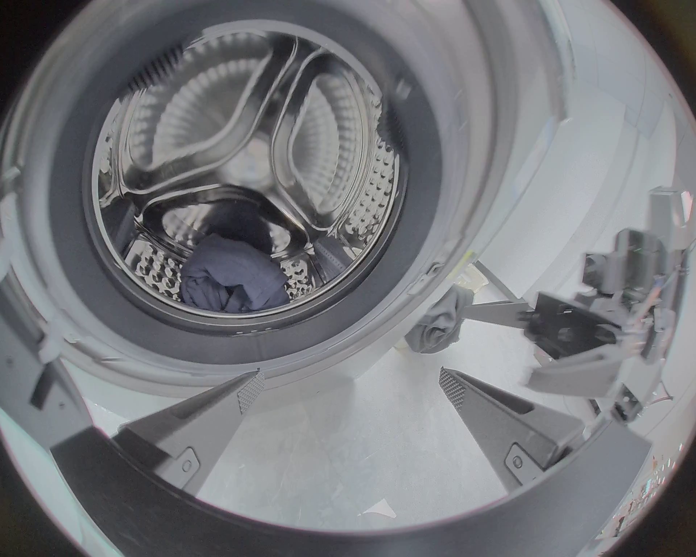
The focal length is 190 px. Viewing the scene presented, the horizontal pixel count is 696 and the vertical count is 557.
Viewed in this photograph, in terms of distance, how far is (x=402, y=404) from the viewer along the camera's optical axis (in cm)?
56.6

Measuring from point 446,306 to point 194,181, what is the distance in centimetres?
65.9

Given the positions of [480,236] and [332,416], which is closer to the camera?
[480,236]

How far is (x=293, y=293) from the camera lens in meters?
0.33

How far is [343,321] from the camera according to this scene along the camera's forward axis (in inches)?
10.20

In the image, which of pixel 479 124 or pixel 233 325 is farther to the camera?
pixel 233 325

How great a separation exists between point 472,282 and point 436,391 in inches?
19.21

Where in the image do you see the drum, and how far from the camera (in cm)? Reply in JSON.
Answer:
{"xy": [239, 145], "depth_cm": 26.3}

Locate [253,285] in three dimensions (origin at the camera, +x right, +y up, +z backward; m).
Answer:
(-0.148, -0.012, -0.277)

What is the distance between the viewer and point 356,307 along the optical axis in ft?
0.85

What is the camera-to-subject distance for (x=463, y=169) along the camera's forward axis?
0.453 feet

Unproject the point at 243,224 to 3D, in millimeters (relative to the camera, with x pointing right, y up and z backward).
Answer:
(-222, 113, -363)

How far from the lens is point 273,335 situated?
0.25m

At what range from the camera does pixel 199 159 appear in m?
0.24

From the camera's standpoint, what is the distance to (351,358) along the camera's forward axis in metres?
0.35

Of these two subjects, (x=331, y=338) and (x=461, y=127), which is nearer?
(x=461, y=127)

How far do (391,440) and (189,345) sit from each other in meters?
0.59

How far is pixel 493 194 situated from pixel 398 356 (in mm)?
692
